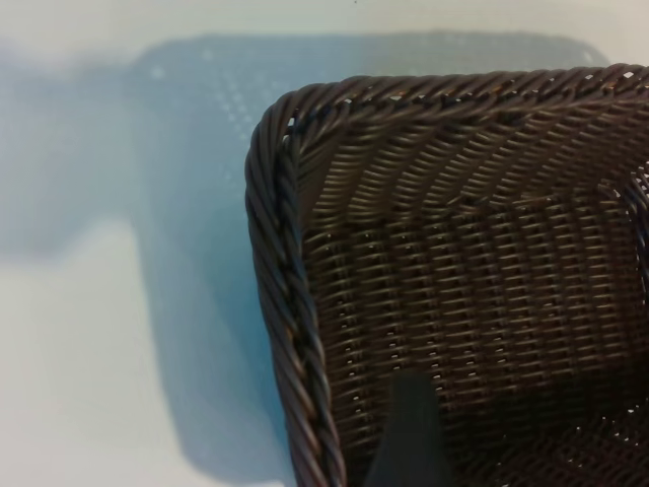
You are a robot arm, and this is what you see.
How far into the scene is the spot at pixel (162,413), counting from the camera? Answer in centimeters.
12.0 cm
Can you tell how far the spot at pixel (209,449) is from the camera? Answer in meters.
0.124 m
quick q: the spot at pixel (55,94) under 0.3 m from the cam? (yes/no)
yes
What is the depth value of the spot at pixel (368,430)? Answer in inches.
5.3 in
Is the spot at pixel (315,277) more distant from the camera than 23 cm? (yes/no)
no
